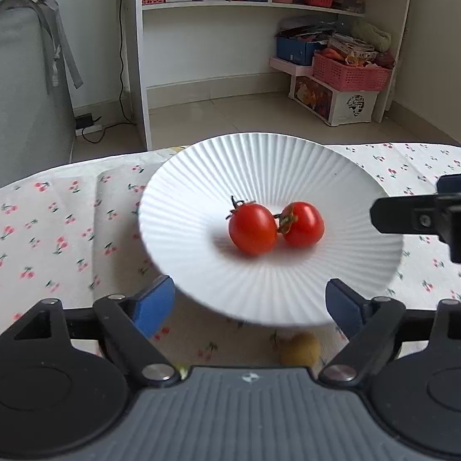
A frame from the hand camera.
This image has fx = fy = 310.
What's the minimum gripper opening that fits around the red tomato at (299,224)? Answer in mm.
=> 34
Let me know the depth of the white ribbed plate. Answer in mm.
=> 208
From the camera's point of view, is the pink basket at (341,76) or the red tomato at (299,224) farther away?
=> pink basket
